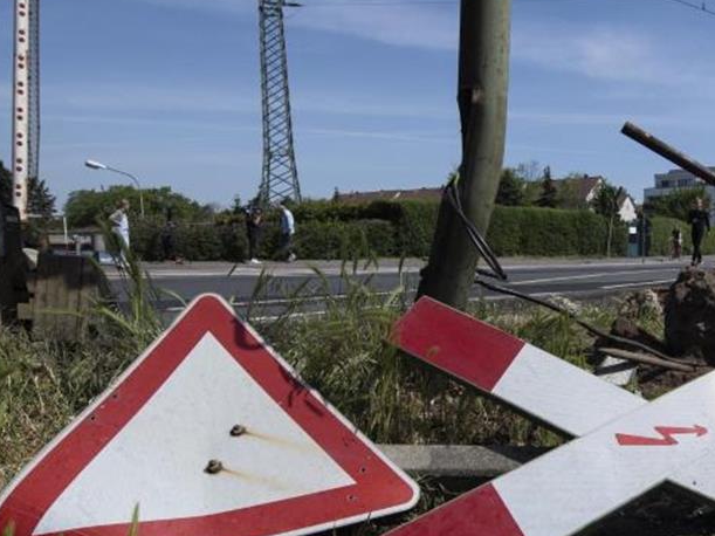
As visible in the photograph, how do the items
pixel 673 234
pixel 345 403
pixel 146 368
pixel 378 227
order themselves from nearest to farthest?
pixel 146 368 → pixel 345 403 → pixel 378 227 → pixel 673 234

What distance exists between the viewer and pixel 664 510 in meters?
2.75

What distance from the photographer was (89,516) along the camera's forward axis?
2.26 metres

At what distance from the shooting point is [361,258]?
142 inches

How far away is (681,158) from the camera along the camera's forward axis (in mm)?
2946

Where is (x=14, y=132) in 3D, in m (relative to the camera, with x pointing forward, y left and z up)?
(12.63, 5.06, 2.01)

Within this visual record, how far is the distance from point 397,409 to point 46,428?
1223mm

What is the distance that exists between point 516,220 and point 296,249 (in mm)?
17922

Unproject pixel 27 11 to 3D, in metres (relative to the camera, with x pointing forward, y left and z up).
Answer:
(13.47, 5.17, 4.07)

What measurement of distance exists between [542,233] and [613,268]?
14771 mm

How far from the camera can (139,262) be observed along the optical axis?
3.38 metres

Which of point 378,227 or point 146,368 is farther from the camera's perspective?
point 378,227

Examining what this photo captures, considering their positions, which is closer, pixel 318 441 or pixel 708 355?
pixel 318 441

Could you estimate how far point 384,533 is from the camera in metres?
2.52

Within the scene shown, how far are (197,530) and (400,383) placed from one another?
0.99 m

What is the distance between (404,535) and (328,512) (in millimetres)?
273

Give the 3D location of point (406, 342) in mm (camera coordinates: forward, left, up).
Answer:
(2860, -183, -273)

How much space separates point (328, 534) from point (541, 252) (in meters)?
38.5

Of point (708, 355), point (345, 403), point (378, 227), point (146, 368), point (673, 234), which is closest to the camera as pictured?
point (146, 368)

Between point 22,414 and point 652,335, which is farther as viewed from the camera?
point 652,335

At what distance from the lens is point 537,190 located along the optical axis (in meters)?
76.4

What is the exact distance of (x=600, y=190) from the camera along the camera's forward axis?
2471 inches

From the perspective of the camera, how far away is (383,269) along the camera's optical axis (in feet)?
13.1
